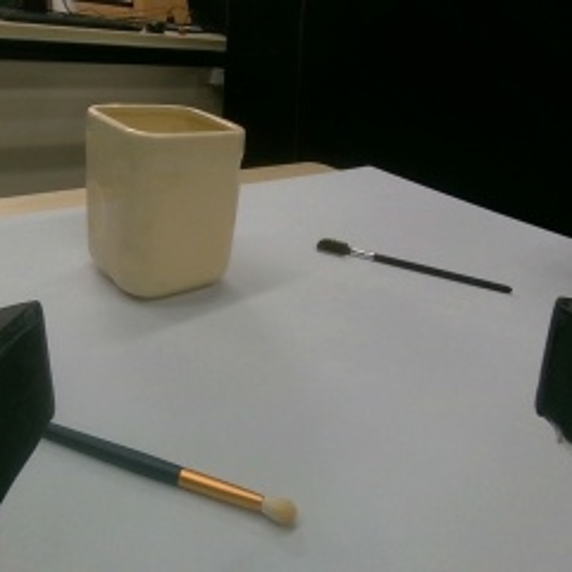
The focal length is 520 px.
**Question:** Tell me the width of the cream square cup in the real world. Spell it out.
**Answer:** Four inches

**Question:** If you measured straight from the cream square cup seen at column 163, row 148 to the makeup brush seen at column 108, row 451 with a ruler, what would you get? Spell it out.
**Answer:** Six inches

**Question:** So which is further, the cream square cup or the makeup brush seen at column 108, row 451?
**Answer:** The cream square cup

